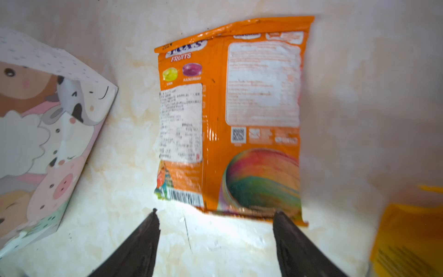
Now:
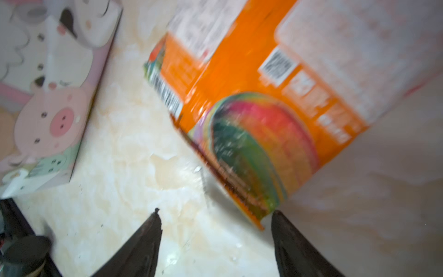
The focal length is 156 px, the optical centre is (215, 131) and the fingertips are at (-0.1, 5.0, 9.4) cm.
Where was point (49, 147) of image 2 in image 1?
[49, 209]
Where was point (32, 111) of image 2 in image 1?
[44, 186]
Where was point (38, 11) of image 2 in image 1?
[57, 112]
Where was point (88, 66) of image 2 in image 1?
[89, 138]
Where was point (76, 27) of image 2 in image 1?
[83, 114]
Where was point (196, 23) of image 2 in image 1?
[181, 145]
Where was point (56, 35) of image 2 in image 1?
[68, 125]
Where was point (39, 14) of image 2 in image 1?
[57, 114]
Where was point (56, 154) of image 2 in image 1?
[53, 212]
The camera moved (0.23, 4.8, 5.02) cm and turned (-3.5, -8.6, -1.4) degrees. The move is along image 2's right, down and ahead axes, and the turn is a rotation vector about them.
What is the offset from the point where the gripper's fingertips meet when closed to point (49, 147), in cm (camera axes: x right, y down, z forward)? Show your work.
In image 1: (49, 209)
Lens distortion: small
Without the rotation = (49, 209) rotated by (3.5, 8.6, 1.4) degrees = (94, 185)
Disparity in x = 94 − 49 = 45 px
Pixels from centre = 94 − 215 = -121 px
Depth = (focal length × move right − pixels from centre × move ahead) / disparity = (156 × 0.23 − (-121) × 5.02) / 45 = (35.88 − (-607.42)) / 45 = 643.3 / 45 = 14.3 cm
Right of the camera = (x − centre x) × depth / focal length = (49 − 215) × 14.3 / 156 = -15.2 cm
Down from the camera = (y − centre y) × depth / focal length = (147 − 131) × 14.3 / 156 = 1.5 cm
From the fingertips = (right, down, depth) − fingertips = (-15.2, 1.5, 14.3) − (-0.1, 5.0, 9.4) = (-15.1, -3.5, 4.9) cm
Between the fingers? no
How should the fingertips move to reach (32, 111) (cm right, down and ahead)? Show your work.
In image 1: (44, 186)
Lens distortion: small
Without the rotation = (44, 186) rotated by (3.5, 8.6, 1.4) degrees = (90, 166)
Disparity in x = 90 − 32 = 58 px
Pixels from centre = 90 − 215 = -125 px
Depth = (focal length × move right − pixels from centre × move ahead) / disparity = (156 × 0.23 − (-125) × 5.02) / 58 = (35.88 − (-627.5)) / 58 = 663.38 / 58 = 11.4 cm
Right of the camera = (x − centre x) × depth / focal length = (32 − 215) × 11.4 / 156 = -13.4 cm
Down from the camera = (y − centre y) × depth / focal length = (111 − 131) × 11.4 / 156 = -1.5 cm
From the fingertips = (right, down, depth) − fingertips = (-13.4, -1.5, 11.4) − (-0.1, 5.0, 9.4) = (-13.3, -6.5, 2.0) cm
Between the fingers? no
